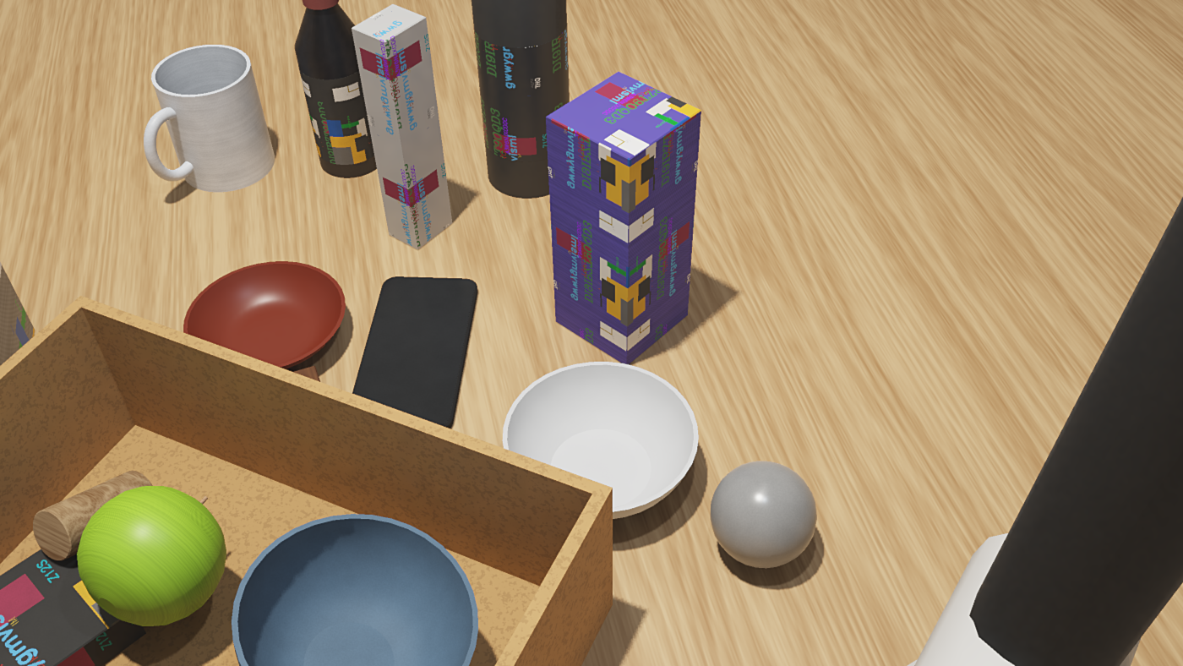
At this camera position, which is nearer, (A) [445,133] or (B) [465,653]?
(B) [465,653]

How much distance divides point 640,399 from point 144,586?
343mm

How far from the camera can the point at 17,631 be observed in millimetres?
661

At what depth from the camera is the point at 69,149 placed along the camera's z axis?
3.462ft

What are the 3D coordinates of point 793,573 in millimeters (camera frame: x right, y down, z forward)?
(129, 153, 718)

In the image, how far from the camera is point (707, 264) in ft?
3.047

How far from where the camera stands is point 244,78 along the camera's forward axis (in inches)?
37.68

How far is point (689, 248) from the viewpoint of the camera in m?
0.835

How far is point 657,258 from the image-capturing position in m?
0.804

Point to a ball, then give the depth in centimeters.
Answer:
(763, 514), 67.8 centimeters

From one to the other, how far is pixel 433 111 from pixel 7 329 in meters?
0.352

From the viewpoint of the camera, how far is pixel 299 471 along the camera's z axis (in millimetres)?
747

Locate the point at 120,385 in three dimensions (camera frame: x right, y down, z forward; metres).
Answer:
(-0.325, 0.036, 0.777)

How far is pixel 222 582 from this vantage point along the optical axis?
28.14 inches

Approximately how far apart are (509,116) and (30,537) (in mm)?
477

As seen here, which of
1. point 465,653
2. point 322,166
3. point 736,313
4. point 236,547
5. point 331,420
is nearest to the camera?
point 465,653

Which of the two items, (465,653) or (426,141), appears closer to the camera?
(465,653)

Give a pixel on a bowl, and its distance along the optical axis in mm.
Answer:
(269, 312), 889 mm

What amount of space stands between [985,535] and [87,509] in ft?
1.871
